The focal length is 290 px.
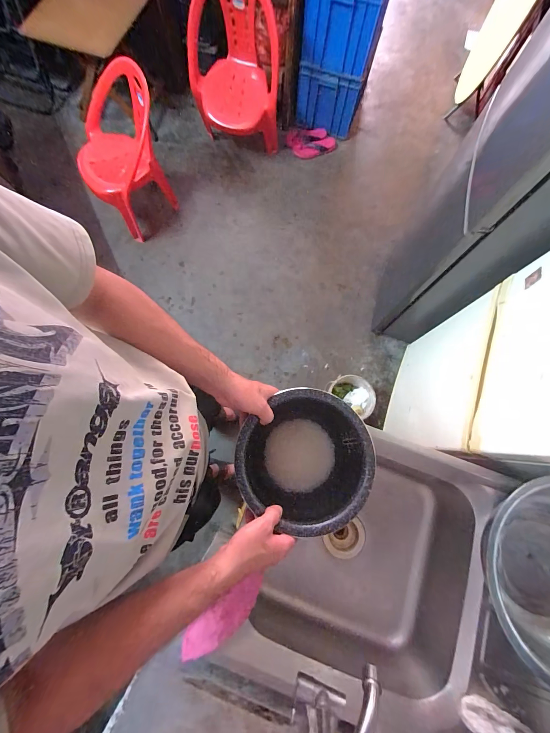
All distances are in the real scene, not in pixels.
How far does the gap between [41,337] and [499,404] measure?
87.5cm

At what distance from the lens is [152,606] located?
0.34 metres

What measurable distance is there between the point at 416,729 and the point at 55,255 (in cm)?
92.8

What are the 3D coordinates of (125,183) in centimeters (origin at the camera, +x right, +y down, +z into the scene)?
(-76.9, -94.1, 150.1)

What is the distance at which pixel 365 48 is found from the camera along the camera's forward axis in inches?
56.01

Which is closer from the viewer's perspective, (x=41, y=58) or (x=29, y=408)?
(x=29, y=408)

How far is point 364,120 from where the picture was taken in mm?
2008

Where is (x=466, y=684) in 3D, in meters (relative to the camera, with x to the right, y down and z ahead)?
(0.359, 0.598, 0.548)

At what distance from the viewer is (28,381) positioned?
0.20m

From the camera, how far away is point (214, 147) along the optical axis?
1.92 m

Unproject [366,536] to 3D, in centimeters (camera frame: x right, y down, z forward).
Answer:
(24.0, 44.7, 76.7)

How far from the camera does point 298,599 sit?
2.333ft

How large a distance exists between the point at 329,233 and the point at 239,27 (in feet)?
3.33

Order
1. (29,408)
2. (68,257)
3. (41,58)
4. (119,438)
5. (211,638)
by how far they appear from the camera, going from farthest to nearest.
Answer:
(41,58) > (211,638) > (68,257) > (119,438) > (29,408)

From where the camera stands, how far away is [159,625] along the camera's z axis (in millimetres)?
332

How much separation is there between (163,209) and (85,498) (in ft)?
5.90

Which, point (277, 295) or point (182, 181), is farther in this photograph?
point (182, 181)

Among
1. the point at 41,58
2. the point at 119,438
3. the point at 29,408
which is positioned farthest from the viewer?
the point at 41,58

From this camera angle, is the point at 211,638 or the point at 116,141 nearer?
the point at 211,638

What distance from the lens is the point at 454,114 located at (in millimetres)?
1941

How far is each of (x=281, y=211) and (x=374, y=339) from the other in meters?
0.96

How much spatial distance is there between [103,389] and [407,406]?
1.20 metres

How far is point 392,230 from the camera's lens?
174.8cm
